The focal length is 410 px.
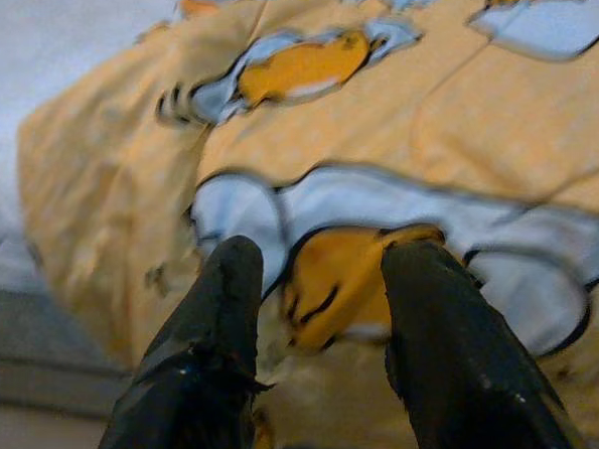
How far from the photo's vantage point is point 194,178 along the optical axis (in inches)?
13.02

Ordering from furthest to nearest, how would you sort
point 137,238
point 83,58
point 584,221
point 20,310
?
point 83,58 → point 20,310 → point 137,238 → point 584,221

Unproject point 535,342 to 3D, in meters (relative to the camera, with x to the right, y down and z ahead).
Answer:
(0.163, 0.082, 0.282)

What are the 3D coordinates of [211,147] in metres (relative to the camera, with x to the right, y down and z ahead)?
(-0.074, -0.064, 0.339)

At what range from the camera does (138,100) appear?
0.345 metres

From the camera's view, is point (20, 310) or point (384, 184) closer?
point (384, 184)

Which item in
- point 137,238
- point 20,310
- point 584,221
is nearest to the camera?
point 584,221

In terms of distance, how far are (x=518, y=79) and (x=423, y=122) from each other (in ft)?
0.305

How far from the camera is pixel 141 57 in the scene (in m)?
0.359

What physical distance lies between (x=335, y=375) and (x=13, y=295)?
352mm

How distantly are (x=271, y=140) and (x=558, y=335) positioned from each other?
0.252 metres

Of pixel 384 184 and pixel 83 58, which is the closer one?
pixel 384 184

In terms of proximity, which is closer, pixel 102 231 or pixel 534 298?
pixel 534 298

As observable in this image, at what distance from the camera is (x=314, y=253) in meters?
0.303

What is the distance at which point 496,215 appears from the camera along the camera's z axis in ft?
0.905

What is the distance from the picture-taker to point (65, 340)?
49.7cm

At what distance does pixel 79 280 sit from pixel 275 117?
23.1cm

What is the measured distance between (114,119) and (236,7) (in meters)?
0.198

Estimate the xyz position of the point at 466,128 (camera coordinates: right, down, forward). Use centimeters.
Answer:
(12.7, -7.3, 30.9)

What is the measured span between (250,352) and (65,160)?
1.125 feet

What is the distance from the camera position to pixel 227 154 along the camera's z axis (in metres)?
0.332

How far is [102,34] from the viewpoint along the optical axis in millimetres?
635

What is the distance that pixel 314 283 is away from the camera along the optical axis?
0.312 m
